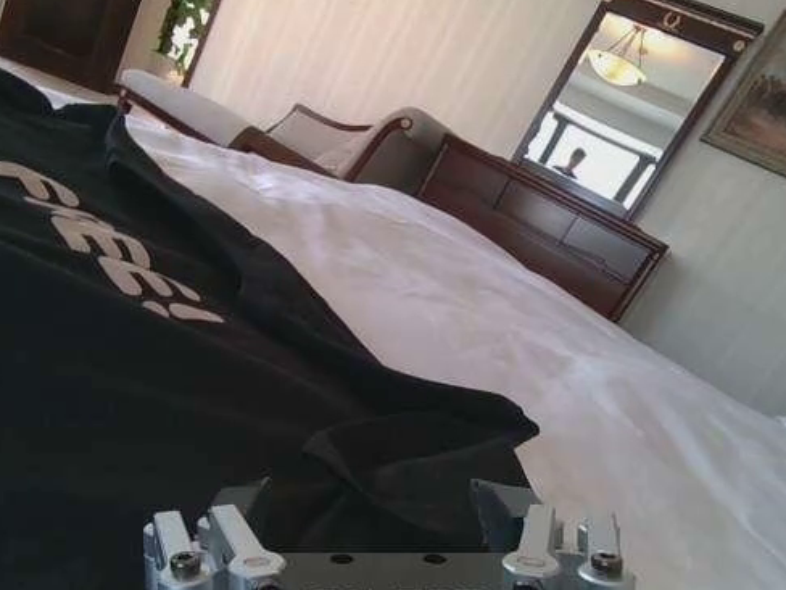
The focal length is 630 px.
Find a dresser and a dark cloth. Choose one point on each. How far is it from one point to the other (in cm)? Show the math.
Dresser: pixel (595, 253), depth: about 281.9 cm
Dark cloth: pixel (76, 353), depth: about 24.0 cm
Gap across the image: about 131.3 cm
Depth gap = 281.9 - 24.0 = 257.9 cm
Distance = sqrt(gap across the image^2 + depth gap^2) = sqrt(131.3^2 + 257.9^2) = 289.4 cm
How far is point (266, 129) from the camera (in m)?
4.127
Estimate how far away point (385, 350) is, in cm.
47.3
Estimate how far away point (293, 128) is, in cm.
389.9
